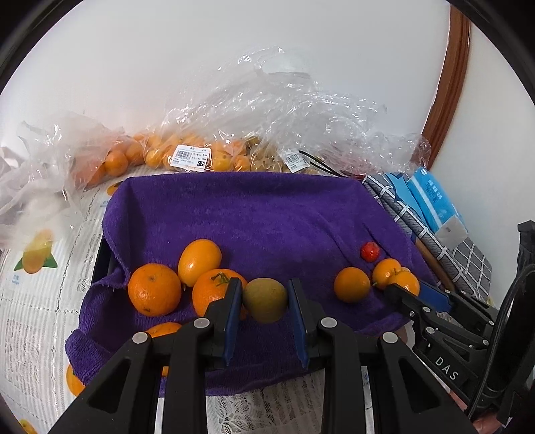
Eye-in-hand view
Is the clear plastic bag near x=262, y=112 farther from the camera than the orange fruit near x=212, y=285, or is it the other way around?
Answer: the clear plastic bag
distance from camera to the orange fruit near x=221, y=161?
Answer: approx. 272 mm
